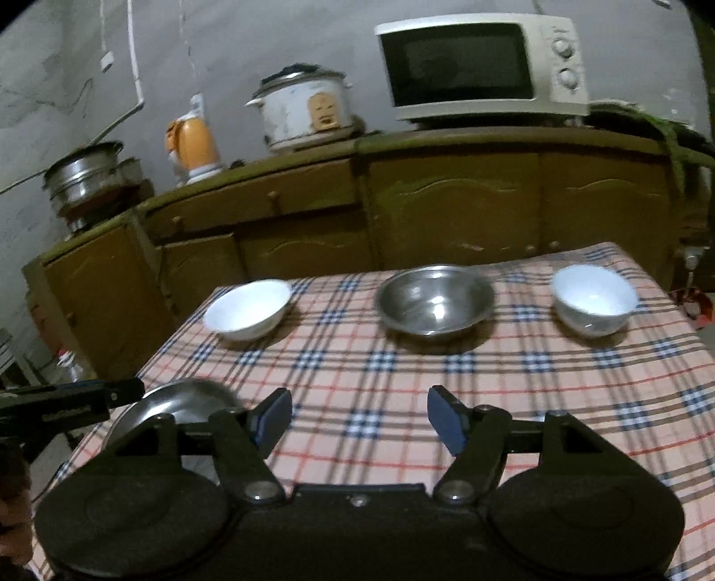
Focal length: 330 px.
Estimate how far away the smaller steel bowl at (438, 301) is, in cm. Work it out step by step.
Real size: about 16.3 cm
Edge pixels: (375, 302), (494, 302)
Size in pixels = 494 - 375 = 119 px
Depth = focal length * real size / size in pixels = 330 * 16.3 / 119 = 45.2 cm
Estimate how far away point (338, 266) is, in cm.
82.6
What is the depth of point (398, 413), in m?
0.35
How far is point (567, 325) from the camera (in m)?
0.41
